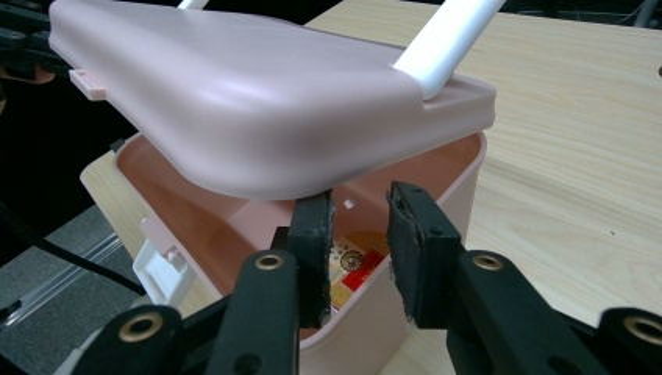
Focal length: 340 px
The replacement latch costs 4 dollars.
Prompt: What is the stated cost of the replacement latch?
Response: 4 dollars

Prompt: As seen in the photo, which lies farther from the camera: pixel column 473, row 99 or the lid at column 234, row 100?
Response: pixel column 473, row 99

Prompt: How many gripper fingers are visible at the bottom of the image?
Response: There are two gripper fingers visible.

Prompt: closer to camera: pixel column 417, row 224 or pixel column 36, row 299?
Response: pixel column 417, row 224

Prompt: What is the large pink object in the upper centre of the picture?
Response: The lid of a box

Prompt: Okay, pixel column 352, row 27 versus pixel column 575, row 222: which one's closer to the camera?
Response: pixel column 575, row 222

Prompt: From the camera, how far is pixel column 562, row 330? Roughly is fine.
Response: 2 inches

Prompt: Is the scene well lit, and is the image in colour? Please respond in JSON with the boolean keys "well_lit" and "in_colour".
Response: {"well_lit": true, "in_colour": true}

